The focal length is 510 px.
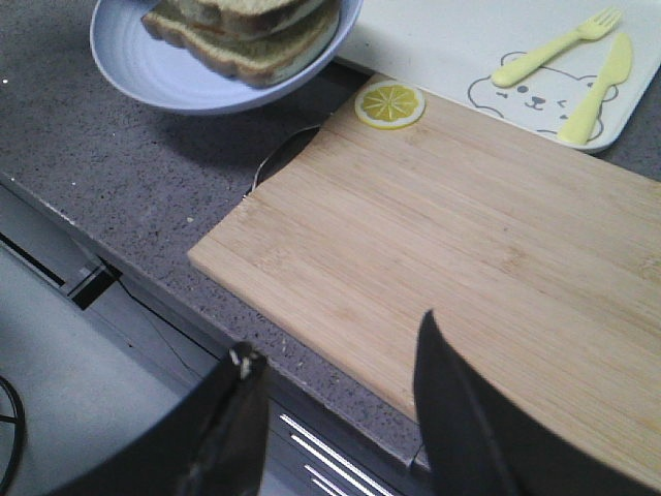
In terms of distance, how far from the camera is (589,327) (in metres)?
0.30

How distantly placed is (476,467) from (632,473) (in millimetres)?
242

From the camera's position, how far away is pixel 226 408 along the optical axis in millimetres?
85

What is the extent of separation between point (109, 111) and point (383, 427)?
0.36 metres

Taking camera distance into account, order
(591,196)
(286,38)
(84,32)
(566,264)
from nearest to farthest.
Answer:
(566,264) < (591,196) < (286,38) < (84,32)

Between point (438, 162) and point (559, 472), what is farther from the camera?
point (438, 162)

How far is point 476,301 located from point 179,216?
22.5 cm

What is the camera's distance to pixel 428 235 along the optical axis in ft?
1.15

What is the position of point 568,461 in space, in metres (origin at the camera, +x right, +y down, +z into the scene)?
(0.031, 0.029, 0.066)

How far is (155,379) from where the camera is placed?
3.793ft

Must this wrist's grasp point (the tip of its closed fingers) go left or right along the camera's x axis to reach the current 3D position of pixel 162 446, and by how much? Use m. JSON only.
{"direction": "left", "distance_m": 0.027}

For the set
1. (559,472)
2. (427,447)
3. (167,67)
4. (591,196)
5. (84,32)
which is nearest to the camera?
(559,472)

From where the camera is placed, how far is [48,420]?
1.12 meters

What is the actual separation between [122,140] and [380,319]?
11.00 inches

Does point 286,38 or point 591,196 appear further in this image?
point 286,38

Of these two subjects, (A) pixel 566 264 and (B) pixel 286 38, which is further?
(B) pixel 286 38

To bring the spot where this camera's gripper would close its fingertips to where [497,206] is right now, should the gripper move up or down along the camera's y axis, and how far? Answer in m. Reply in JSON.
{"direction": "up", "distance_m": 0.053}

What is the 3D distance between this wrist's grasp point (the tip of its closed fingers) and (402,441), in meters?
0.20

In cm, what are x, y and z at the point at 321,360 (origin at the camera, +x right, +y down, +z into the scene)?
(-0.4, 7.8, 31.9)

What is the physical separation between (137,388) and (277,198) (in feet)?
3.09

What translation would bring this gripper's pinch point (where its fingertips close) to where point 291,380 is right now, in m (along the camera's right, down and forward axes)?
(-0.025, 0.058, 0.199)

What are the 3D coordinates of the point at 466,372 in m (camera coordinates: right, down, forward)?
(0.025, 0.025, 0.093)

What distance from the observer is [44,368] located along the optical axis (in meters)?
1.19

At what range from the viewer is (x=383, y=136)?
407mm

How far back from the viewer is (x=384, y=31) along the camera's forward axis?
0.52 m

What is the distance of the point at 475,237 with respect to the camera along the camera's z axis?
34.7 centimetres

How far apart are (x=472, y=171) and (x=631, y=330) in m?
0.15
